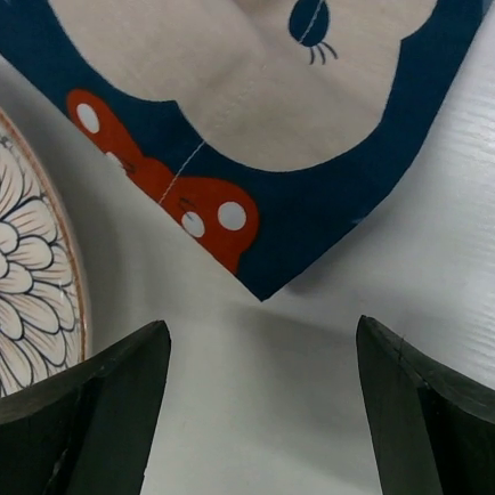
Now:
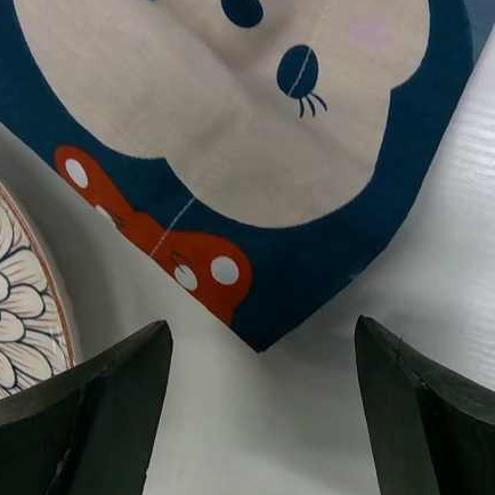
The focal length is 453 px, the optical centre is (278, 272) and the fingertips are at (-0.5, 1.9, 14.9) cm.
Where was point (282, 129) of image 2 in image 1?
[293, 73]
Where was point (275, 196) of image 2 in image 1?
[283, 140]
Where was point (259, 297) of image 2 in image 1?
[265, 242]
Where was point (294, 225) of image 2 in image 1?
[301, 168]
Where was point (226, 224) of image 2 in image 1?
[234, 168]
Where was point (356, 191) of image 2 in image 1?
[363, 135]
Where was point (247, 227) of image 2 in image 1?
[255, 171]
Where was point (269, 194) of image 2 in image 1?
[278, 137]
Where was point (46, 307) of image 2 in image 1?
[54, 258]
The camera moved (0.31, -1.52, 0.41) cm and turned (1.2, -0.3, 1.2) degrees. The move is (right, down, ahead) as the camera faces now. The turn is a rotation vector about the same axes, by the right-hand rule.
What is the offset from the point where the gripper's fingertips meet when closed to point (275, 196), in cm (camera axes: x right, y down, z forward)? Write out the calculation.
Match in image 1: (283, 140)
Lens distortion: small
Without the rotation = (283, 140) rotated by (-1.2, 0.3, -1.2) degrees = (283, 150)
Parallax in y = 150 − 196 = -46 px
Pixels from centre = 150 − 272 = -122 px
Depth = (focal length × move down − pixels from centre × move ahead) ÷ parallax = (453 × (-1.52) − (-122) × 0.41) ÷ (-46) = (-688.56 − (-50.02)) ÷ (-46) = -638.54 ÷ (-46) = 13.9 cm
Right of the camera = (x − centre x) × depth ÷ focal length = (275 − 278) × 13.9 ÷ 453 = -0.1 cm
Down from the camera = (y − centre y) × depth ÷ focal length = (196 − 272) × 13.9 ÷ 453 = -2.3 cm
Offset = (right, down, depth) − fingertips = (-0.1, -2.3, 13.9) − (-0.5, 1.9, 14.9) = (0.4, -4.2, -1.0) cm
If I closed now, would that point be between the fingertips? no
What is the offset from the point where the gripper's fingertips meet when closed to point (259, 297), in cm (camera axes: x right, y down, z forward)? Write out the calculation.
Match in image 1: (265, 242)
Lens distortion: small
Without the rotation = (265, 242) rotated by (-1.2, 0.3, -1.2) degrees = (267, 252)
Parallax in y = 252 − 297 = -45 px
Pixels from centre = 252 − 272 = -20 px
Depth = (focal length × move down − pixels from centre × move ahead) ÷ parallax = (453 × (-1.52) − (-20) × 0.41) ÷ (-45) = (-688.56 − (-8.2)) ÷ (-45) = -680.36 ÷ (-45) = 15.1 cm
Right of the camera = (x − centre x) × depth ÷ focal length = (259 − 278) × 15.1 ÷ 453 = -0.6 cm
Down from the camera = (y − centre y) × depth ÷ focal length = (297 − 272) × 15.1 ÷ 453 = 0.8 cm
Offset = (right, down, depth) − fingertips = (-0.6, 0.8, 15.1) − (-0.5, 1.9, 14.9) = (-0.1, -1.1, 0.2) cm
If I closed now, would that point be between the fingertips? maybe
